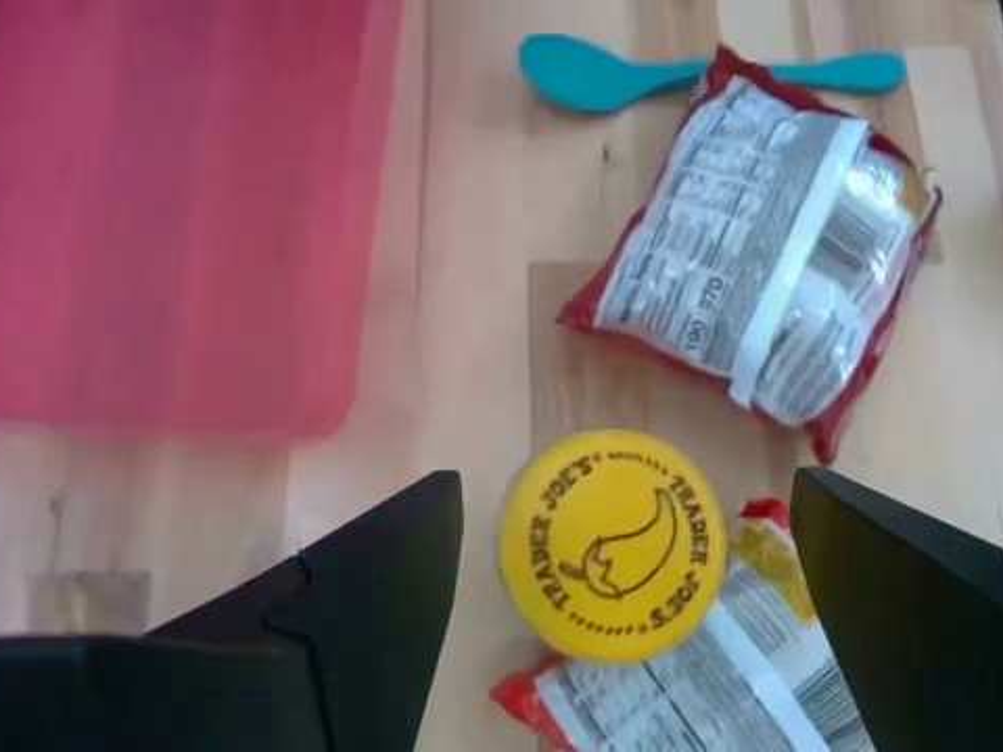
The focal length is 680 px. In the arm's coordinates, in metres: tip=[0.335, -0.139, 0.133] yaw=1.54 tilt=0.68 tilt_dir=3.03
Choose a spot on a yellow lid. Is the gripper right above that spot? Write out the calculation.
Yellow lid: pixel (615, 546)
Going straight down, the gripper lands at: (617, 524)
Offset right in the image ≈ 0.000 m
Offset up in the image ≈ -0.004 m
Image right, in the arm's axes = (cos(yaw), sin(yaw)) = (cos(1.54), sin(1.54)) = (0.031, 1.000)
Image up, in the arm's axes = (-sin(yaw), cos(yaw)) = (-1.000, 0.031)
Move = offset right × image right + offset up × image up = 0.000 × (0.031, 1.000) + (-0.004) × (-1.000, 0.031) = (0.004, 0.000) m
Goal = tip + move = (0.335, -0.139) + (0.004, 0.000) = (0.339, -0.139) m
Length of the move = √(0.004² + 0.000²) = 0.004 m
Lined up (within 0.02 m)? 0.004 < 0.02, so yes
